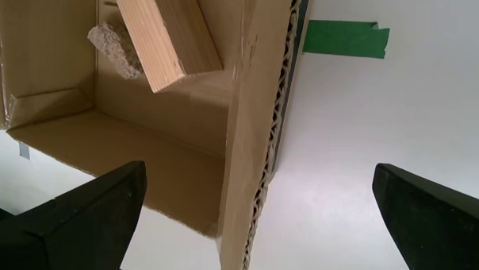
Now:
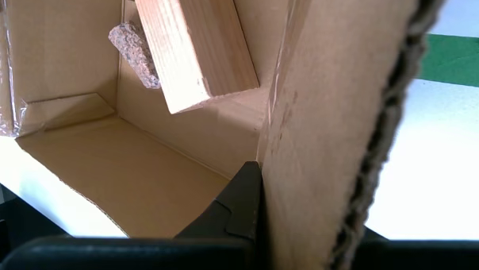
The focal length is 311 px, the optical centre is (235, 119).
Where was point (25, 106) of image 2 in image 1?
[15, 100]
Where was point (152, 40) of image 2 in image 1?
[134, 33]
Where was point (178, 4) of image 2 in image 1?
[154, 3]
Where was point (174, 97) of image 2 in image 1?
[156, 77]
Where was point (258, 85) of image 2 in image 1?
[222, 68]
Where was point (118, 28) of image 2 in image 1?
[97, 28]
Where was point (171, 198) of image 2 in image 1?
[155, 166]
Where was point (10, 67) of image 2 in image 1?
[2, 65]
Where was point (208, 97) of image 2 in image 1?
[183, 75]
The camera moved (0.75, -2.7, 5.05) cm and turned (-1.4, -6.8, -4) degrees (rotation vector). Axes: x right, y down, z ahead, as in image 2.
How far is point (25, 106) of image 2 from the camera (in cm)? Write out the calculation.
Same point in image 1: (15, 100)
Lens distortion: small
Without the rotation = (15, 100) rotated by (1.4, 6.8, 4) degrees = (68, 81)
Disparity in x = 68 - 25 = 43 px
Pixels from centre = 68 - 235 = -167 px
Depth = (focal length * move right - pixels from centre * move ahead) / disparity = (311 * 0.75 - (-167) * 5.05) / 43 = (233.25 - (-843.35)) / 43 = 1076.6 / 43 = 25.0 cm
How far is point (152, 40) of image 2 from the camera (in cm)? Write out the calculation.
Same point in image 1: (134, 33)
Lens distortion: small
Without the rotation = (134, 33) rotated by (1.4, 6.8, 4) degrees = (179, 22)
Disparity in x = 179 - 152 = 27 px
Pixels from centre = 179 - 235 = -56 px
Depth = (focal length * move right - pixels from centre * move ahead) / disparity = (311 * 0.75 - (-56) * 5.05) / 27 = (233.25 - (-282.8)) / 27 = 516.05 / 27 = 19.1 cm
